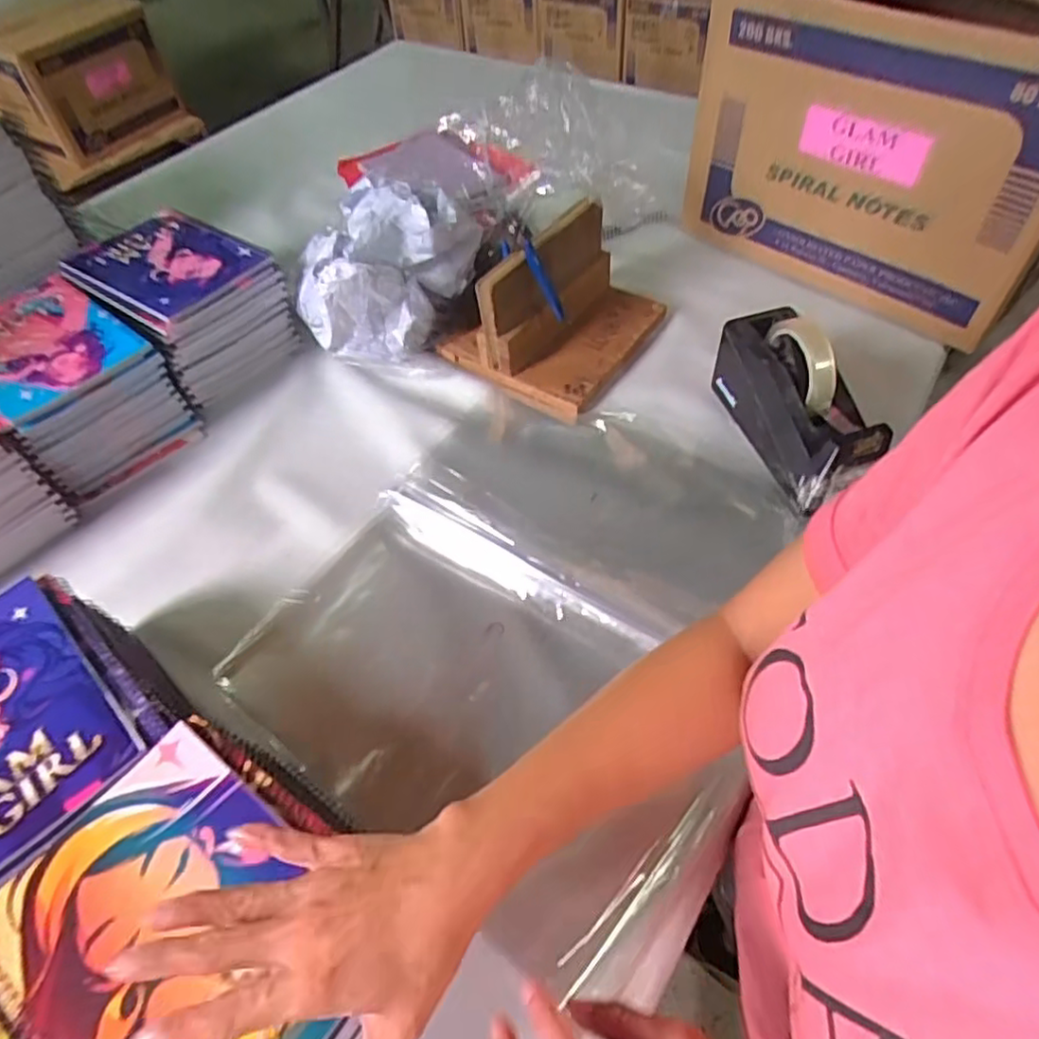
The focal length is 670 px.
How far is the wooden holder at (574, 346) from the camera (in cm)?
76.4
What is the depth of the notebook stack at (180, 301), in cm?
80.4
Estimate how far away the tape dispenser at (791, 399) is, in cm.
66.4
